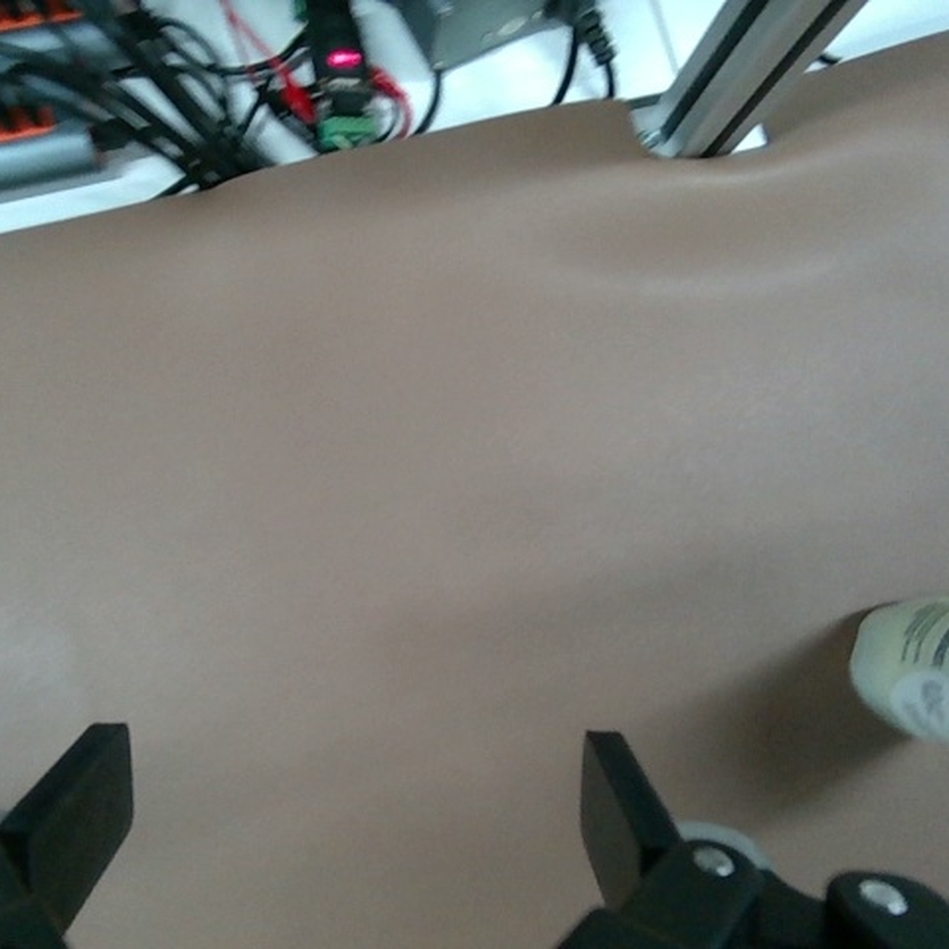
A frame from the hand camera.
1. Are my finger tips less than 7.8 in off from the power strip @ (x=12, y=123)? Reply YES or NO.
NO
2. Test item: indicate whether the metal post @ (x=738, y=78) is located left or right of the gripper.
Should be right.
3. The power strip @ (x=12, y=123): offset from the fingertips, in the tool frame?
Shift 20.7 cm left, 23.8 cm up and 27.7 cm forward.
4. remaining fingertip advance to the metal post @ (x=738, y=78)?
The metal post @ (x=738, y=78) is 23.0 cm ahead.
